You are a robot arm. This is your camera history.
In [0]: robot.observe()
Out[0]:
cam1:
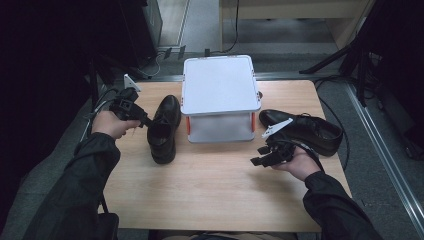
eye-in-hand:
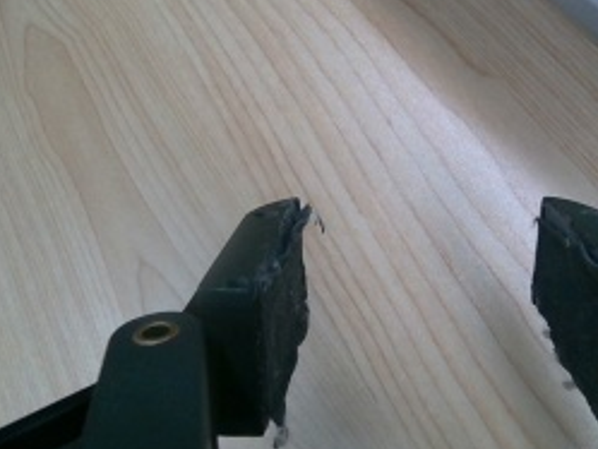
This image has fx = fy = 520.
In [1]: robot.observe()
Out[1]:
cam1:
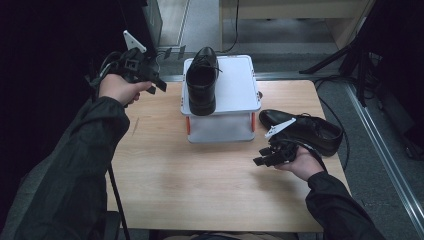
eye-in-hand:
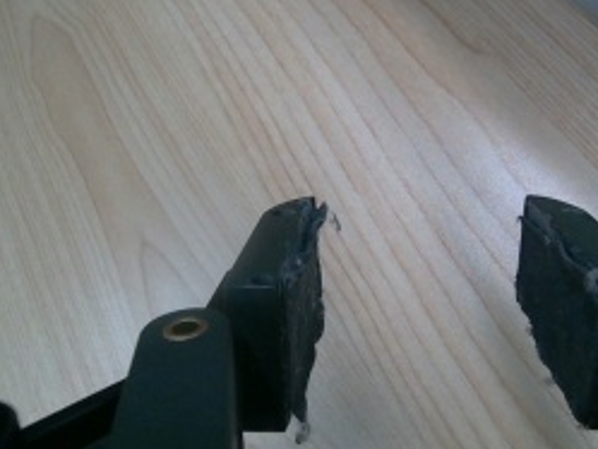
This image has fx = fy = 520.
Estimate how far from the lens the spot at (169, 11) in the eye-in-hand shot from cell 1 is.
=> It's 216 millimeters away.
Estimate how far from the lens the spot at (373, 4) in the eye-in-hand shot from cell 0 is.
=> It's roughly 181 millimeters from the lens.
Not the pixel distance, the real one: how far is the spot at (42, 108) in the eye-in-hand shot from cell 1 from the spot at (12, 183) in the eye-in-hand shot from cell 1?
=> Just about 32 millimeters.
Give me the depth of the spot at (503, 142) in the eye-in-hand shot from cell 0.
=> Depth: 151 millimeters.
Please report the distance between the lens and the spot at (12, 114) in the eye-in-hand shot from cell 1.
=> Roughly 233 millimeters.
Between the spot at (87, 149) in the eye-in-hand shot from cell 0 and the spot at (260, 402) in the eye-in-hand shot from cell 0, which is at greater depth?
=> Probably the spot at (87, 149) in the eye-in-hand shot from cell 0.
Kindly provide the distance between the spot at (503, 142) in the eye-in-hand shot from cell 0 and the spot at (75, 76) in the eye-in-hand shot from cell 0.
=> It comes to 169 millimeters.
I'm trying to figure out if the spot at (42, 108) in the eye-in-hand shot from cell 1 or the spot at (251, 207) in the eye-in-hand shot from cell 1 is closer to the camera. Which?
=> It's the spot at (251, 207) in the eye-in-hand shot from cell 1.
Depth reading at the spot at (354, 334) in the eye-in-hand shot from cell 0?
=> 152 millimeters from the camera.
